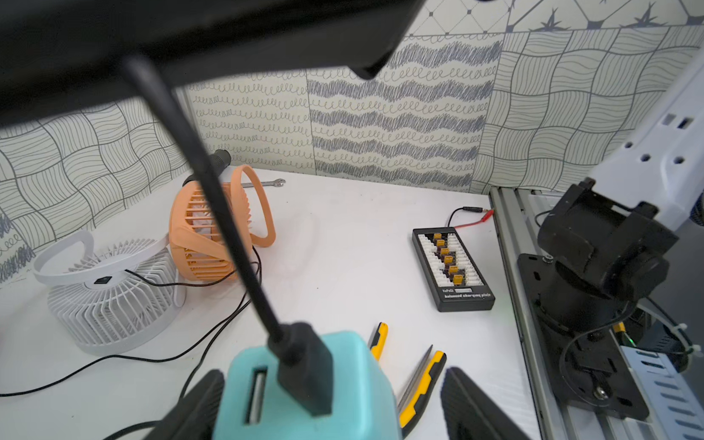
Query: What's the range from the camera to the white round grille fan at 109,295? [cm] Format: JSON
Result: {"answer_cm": 30.4}
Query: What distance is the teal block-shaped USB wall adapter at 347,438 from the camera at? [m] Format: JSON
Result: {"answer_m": 0.065}
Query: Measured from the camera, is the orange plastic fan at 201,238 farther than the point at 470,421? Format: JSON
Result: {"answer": true}
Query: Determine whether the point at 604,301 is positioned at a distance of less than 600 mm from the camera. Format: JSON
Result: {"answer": true}
